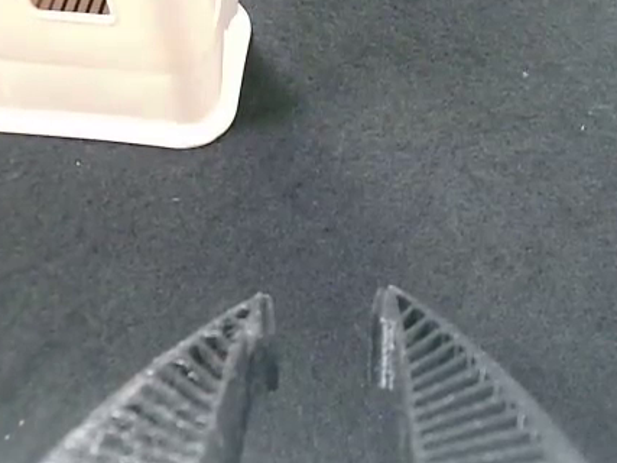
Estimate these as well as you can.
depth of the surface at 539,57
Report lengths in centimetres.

23 cm

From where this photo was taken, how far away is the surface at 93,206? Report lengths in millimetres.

210 mm

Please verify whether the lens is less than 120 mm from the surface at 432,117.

no

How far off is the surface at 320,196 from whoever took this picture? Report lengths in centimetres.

21 cm

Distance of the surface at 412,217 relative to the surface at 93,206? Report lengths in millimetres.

102 mm

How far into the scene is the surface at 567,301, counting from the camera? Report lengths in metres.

0.20 m

